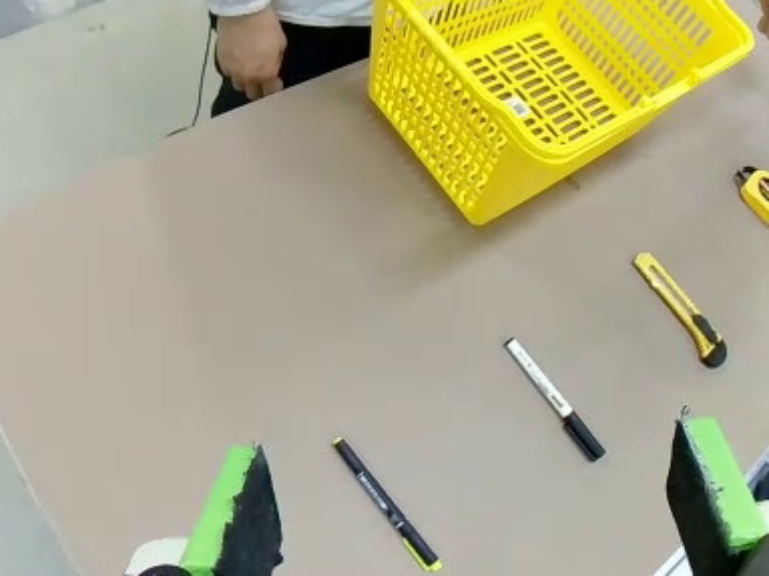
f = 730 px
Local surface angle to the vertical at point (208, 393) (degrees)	90°
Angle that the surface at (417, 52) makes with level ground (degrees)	77°
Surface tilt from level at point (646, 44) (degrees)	83°
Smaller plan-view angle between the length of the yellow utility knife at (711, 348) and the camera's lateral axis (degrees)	57°
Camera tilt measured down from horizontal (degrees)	62°
